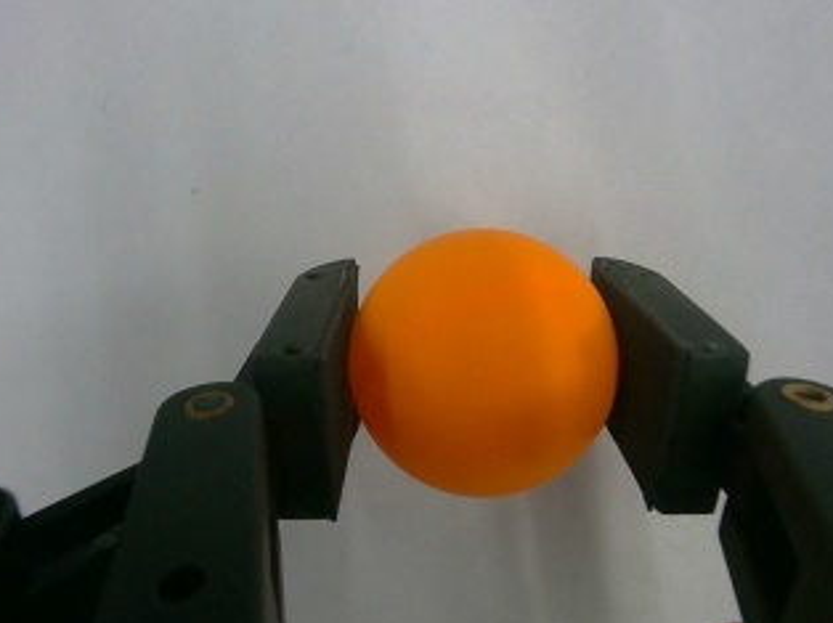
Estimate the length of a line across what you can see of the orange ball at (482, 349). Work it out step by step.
True span ≈ 4.2 cm
Edge pixels: (482, 231), (482, 494)
Span in the image = 494 − 231 = 263 px
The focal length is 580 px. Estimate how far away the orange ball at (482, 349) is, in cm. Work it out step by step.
Distance from the camera = focal length × true span ÷ span in the image = 580 × 4.2 ÷ 263 = 9.3 cm
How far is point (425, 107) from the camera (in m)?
0.13
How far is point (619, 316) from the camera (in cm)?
9.5
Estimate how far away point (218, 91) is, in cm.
13.0
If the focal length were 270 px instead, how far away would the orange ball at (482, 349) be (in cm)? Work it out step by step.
Distance from the camera = focal length × true span ÷ span in the image = 270 × 4.2 ÷ 263 = 4.3 cm
